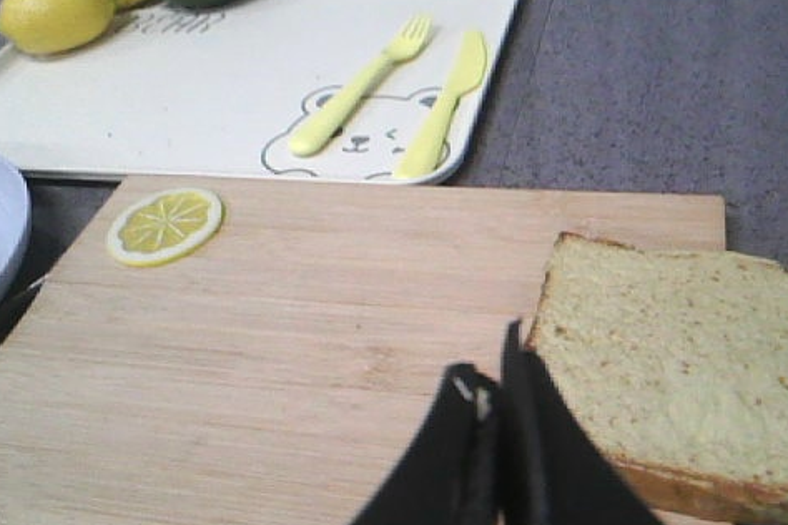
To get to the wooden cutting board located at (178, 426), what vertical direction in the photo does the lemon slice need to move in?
down

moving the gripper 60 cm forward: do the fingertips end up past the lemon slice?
yes

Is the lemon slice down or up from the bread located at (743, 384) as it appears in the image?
up

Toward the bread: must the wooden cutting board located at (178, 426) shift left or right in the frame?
right

